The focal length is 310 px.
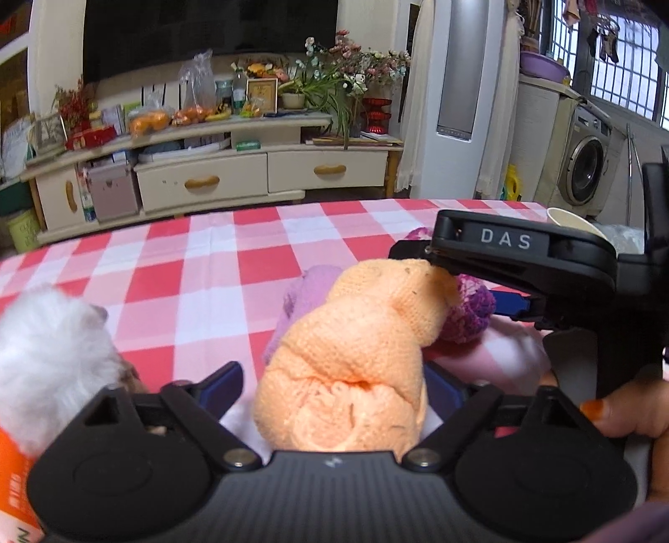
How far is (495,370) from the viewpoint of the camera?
189 millimetres

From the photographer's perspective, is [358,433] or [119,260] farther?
[119,260]

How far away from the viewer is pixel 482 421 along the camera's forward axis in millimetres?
72

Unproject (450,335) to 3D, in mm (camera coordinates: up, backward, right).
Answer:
(-26, -185, 74)

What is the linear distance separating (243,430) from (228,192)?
1.13 meters

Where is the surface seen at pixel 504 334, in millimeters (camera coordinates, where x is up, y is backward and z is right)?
(-32, -217, 134)

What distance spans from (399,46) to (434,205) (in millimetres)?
1294

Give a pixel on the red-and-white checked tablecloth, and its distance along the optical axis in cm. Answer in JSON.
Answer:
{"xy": [201, 288], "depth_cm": 23.8}

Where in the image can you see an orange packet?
(13, 480)

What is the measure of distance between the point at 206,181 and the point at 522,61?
1733 millimetres

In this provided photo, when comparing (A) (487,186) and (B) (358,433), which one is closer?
(B) (358,433)

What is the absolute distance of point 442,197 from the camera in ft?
4.22

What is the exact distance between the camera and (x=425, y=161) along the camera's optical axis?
1.21 meters

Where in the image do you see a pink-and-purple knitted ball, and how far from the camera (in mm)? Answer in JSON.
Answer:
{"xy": [473, 311], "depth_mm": 178}

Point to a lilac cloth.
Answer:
(303, 301)

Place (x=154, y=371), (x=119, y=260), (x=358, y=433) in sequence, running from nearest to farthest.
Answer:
(x=358, y=433) → (x=154, y=371) → (x=119, y=260)

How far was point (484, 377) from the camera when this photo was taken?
0.605 ft

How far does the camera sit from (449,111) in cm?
107.4

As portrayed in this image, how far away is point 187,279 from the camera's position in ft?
0.81

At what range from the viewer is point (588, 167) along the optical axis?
3.956 feet

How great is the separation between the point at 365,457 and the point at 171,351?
0.562ft

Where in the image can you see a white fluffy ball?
(50, 351)
